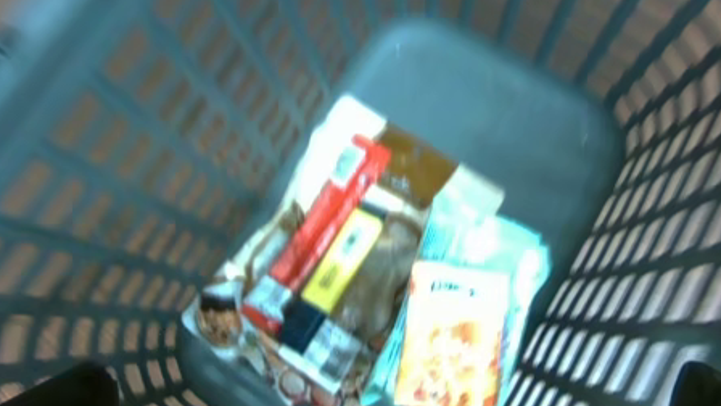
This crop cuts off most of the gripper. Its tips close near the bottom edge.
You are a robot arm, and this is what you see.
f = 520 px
remaining end effector advance to the pale green packet: 0.19 meters.
end effector lateral offset to the pale green packet: Right 0.06 meters.
